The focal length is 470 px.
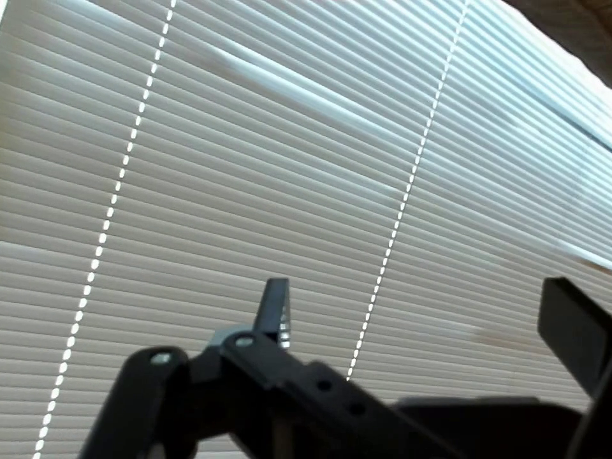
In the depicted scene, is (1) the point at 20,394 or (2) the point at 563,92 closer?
(1) the point at 20,394

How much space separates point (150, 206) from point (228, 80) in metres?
0.22

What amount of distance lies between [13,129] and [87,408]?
40.4cm

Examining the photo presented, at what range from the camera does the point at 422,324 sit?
3.274 feet

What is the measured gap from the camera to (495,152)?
100.8cm

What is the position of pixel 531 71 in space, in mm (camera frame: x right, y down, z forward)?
(497, -350, 1011)

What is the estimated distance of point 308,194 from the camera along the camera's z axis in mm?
813

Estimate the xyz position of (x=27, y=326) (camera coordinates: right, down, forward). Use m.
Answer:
(-0.373, 0.131, 0.649)

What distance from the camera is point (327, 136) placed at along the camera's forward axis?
0.81 m

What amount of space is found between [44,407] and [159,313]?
0.638ft

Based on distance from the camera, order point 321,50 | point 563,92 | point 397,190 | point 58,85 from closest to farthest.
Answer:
point 58,85 < point 321,50 < point 397,190 < point 563,92

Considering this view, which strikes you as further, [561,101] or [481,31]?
[561,101]

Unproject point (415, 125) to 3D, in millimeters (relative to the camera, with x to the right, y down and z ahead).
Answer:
(212, -201, 892)

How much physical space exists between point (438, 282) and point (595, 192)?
22.31 inches

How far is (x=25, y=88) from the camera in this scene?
0.60 metres

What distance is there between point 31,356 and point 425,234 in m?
0.71

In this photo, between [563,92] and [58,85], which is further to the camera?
[563,92]

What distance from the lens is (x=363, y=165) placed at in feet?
2.81

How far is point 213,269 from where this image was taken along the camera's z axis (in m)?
0.76

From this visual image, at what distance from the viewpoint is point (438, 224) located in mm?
969

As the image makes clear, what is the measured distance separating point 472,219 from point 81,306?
771 mm

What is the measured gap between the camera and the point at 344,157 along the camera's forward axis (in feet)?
2.73

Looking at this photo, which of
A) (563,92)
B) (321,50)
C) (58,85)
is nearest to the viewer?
(58,85)
